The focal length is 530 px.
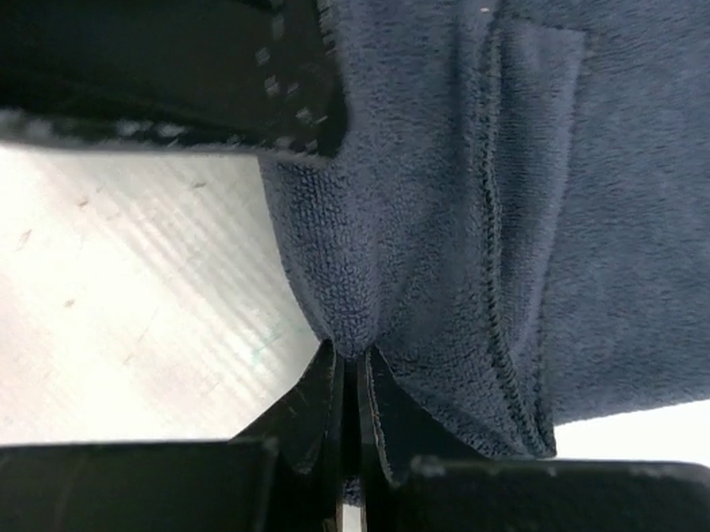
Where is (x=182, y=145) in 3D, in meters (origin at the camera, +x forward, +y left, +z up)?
(0.077, 0.025, 0.017)

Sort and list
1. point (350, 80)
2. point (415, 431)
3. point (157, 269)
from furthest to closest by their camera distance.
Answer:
point (157, 269) → point (350, 80) → point (415, 431)

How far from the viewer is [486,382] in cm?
15.2

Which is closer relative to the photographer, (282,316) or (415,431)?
(415,431)

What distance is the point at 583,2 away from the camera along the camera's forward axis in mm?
154

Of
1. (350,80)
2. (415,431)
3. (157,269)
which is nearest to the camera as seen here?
(415,431)

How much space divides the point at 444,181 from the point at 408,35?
0.137 ft

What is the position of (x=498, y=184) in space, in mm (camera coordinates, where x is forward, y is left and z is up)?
(154, -41, 23)

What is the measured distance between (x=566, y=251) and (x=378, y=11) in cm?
8.8

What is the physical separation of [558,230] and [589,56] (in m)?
0.051

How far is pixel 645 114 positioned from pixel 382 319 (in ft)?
0.322

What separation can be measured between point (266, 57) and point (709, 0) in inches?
5.50

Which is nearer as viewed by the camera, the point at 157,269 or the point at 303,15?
the point at 303,15

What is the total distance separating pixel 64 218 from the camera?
0.164m

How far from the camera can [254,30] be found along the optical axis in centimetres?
8.2

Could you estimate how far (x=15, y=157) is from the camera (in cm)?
16.2

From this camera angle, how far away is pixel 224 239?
0.165 metres

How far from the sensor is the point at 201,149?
0.082 metres

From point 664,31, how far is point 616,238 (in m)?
0.060

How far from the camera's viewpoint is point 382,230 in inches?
5.91

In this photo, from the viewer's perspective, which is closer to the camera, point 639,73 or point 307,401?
point 307,401

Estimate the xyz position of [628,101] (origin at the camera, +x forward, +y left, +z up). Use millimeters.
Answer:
(156, -80, 48)

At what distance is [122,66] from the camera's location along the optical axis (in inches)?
2.68
